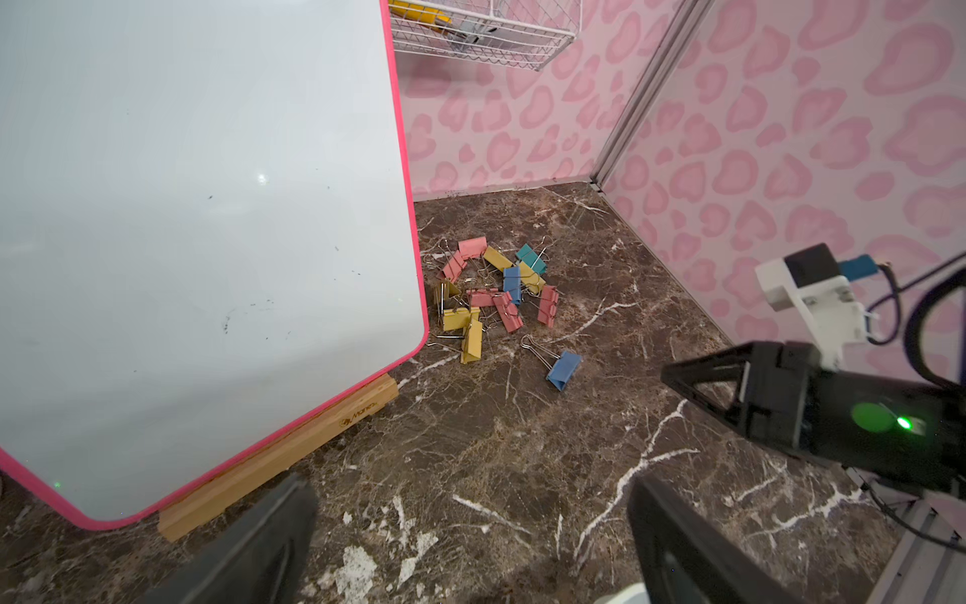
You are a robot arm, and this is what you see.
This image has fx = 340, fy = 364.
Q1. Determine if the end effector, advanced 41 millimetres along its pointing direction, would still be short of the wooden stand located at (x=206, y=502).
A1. Yes.

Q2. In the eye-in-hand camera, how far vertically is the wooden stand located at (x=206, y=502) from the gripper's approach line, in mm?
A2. 147 millimetres down.

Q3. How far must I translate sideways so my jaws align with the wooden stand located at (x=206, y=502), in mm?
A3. Roughly 194 millimetres left for the wooden stand located at (x=206, y=502).

